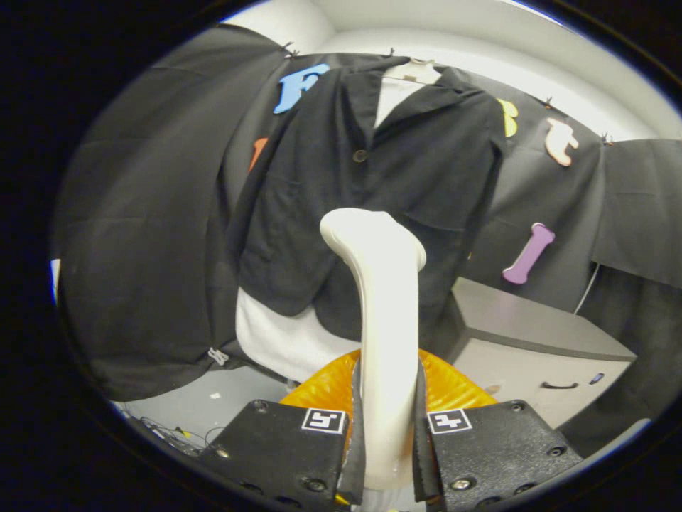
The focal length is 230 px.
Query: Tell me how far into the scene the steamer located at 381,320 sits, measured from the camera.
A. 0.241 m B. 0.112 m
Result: B
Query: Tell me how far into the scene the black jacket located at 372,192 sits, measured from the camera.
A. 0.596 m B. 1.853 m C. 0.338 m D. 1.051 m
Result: C
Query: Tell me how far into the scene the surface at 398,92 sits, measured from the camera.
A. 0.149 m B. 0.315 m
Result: B
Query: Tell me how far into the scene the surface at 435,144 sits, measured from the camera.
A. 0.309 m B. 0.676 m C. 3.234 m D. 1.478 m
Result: A
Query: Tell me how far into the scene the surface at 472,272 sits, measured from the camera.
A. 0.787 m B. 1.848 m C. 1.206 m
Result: A
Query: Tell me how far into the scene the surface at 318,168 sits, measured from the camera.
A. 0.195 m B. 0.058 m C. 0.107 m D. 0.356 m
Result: D
